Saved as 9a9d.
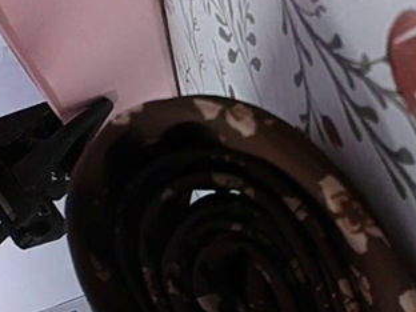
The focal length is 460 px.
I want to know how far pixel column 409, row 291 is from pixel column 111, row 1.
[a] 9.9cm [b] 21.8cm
[b] 21.8cm
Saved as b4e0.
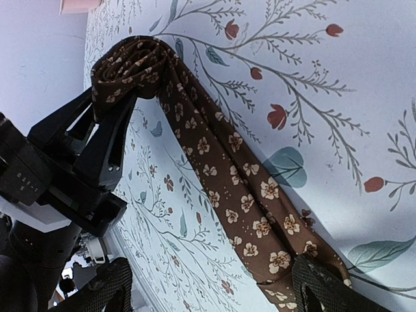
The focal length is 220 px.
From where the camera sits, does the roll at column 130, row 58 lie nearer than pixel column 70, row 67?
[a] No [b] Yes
[b] Yes
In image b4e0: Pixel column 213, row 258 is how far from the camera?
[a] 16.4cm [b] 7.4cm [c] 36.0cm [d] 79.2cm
[a] 16.4cm
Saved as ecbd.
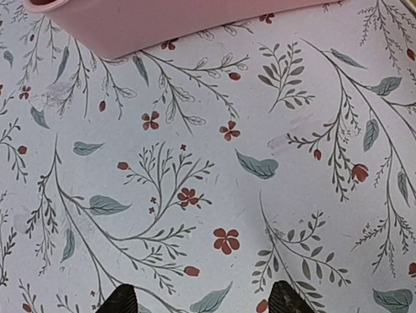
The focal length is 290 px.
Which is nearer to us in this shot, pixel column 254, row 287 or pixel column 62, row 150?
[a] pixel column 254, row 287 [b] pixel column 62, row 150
[a] pixel column 254, row 287
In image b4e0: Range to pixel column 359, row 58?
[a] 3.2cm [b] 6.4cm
[b] 6.4cm
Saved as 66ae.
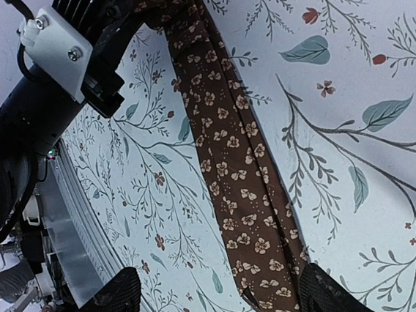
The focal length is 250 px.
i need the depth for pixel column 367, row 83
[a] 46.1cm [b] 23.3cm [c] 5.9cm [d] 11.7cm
[d] 11.7cm
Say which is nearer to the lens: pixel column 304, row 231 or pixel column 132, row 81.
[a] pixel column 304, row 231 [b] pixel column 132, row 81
[a] pixel column 304, row 231
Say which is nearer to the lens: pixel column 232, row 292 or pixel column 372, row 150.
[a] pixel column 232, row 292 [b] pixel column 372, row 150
[b] pixel column 372, row 150
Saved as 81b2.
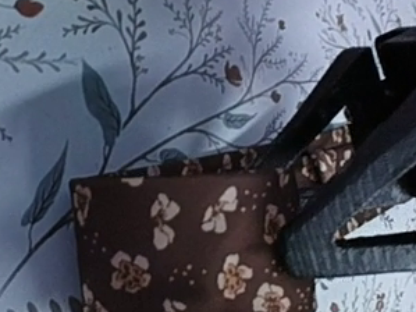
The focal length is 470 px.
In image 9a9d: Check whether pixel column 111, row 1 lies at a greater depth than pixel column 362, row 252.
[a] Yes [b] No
[a] Yes
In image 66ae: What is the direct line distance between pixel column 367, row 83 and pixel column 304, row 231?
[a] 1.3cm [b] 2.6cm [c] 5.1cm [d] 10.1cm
[d] 10.1cm
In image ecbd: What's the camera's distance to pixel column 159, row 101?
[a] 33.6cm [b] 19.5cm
[b] 19.5cm
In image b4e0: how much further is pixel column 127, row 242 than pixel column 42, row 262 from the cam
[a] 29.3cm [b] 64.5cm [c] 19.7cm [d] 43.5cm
[a] 29.3cm
